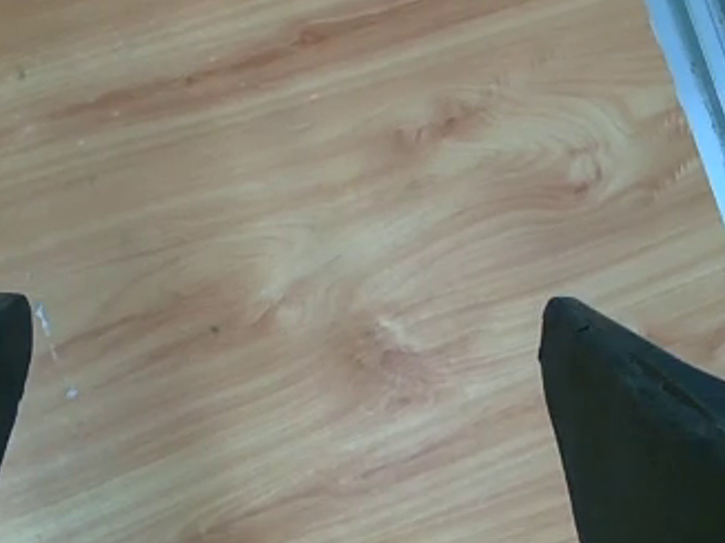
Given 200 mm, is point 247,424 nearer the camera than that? No.
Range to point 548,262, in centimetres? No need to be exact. It's 38 cm away.
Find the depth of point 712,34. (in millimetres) Looks like 392 mm.
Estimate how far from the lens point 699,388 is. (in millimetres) Roughly 105 mm from the viewpoint.
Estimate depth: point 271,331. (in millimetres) Approximately 364 mm.
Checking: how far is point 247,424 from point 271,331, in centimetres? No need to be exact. I'd say 4 cm.
